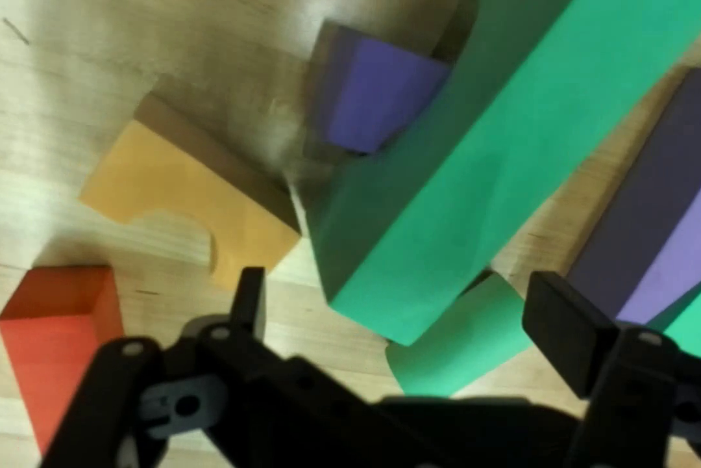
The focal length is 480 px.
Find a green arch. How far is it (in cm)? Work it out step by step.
Pixel: (498, 169)
Edges: (448, 79), (561, 184)
Apparent span = √((561 - 448)² + (184 - 79)²) = 154 px
True span ≈ 4.7 cm
Depth = focal length · true span / apparent span = 480 · 4.7 / 154 = 14.6 cm
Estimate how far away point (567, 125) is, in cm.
12.9
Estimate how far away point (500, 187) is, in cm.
13.7
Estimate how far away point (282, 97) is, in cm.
19.6
